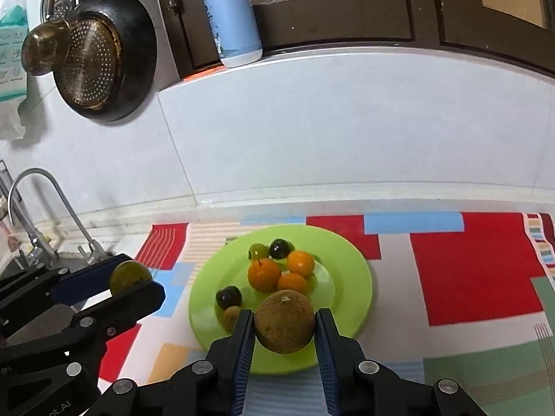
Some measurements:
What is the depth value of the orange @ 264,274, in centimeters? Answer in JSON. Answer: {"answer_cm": 30.8}
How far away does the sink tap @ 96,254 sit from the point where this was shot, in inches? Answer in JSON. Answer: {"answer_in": 17.2}
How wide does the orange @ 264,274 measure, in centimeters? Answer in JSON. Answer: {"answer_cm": 3.7}
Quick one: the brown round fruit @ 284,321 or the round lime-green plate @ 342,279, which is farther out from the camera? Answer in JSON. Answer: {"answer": "round lime-green plate"}
